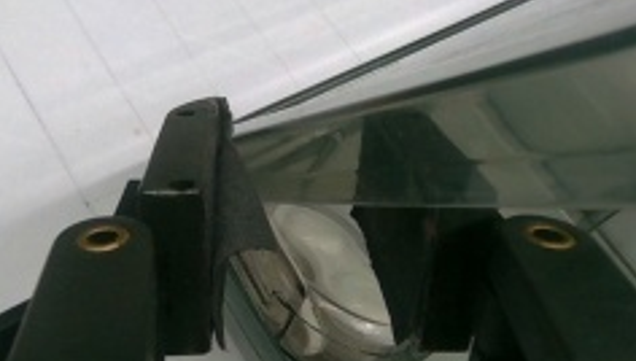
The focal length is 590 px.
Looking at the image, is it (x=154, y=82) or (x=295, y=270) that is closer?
(x=295, y=270)

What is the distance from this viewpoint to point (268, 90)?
22.2cm

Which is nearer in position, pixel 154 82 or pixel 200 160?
pixel 200 160

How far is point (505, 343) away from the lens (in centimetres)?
8.1

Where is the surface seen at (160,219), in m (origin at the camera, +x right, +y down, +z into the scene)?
(-0.023, 0.006, 0.084)

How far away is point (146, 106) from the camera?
205 mm

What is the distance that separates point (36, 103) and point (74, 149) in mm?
22

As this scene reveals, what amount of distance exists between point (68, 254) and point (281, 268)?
0.238 ft

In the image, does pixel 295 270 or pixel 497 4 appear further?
pixel 497 4

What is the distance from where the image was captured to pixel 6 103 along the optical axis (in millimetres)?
190

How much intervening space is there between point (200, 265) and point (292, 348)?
6.1cm

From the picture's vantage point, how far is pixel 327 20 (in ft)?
0.80

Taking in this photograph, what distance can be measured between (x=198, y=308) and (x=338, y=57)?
167 mm

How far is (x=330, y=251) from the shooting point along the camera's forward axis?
14.3 cm

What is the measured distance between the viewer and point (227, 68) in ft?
0.72

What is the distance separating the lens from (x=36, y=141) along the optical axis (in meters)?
0.19

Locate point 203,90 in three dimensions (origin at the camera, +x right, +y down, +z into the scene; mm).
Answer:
(-43, -33, 214)
